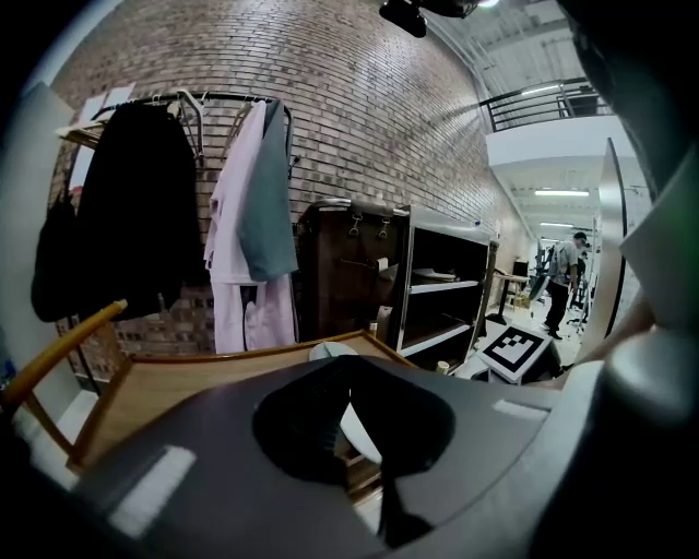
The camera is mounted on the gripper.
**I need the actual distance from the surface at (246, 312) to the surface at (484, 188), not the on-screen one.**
300.9 cm

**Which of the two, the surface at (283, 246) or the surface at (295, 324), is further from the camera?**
The surface at (295, 324)

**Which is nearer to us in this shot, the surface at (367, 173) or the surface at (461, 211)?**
The surface at (367, 173)

